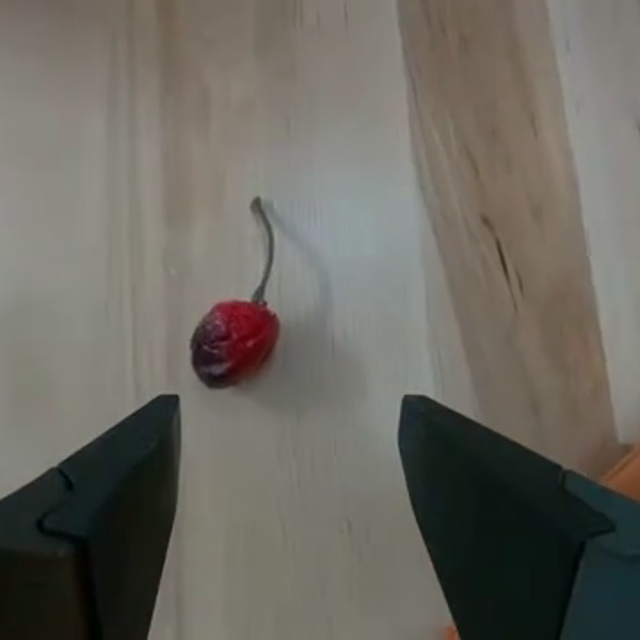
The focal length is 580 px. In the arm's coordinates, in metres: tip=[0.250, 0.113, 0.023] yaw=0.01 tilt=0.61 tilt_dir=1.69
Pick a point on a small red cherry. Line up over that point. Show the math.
Small red cherry: at (235, 342)
Spot straight below the gripper: (300, 438)
Offset right in the picture ≈ -0.015 m
Offset up in the picture ≈ 0.020 m
Picture right, in the arm's axes = (cos(yaw), sin(yaw)) = (cos(0.01), sin(0.01)) = (1.000, 0.010)
Picture up, in the arm's axes = (-sin(yaw), cos(yaw)) = (-0.010, 1.000)
Move = offset right × picture right + offset up × picture up = -0.015 × (1.000, 0.010) + 0.020 × (-0.010, 1.000) = (-0.015, 0.020) m
New position = tip + move = (0.250, 0.113) + (-0.015, 0.020) = (0.235, 0.133) m
Length of the move = √((-0.015)² + 0.020²) = 0.025 m
Lined up to begin with (within 0.02 m)? 0.025 ≥ 0.02, so no
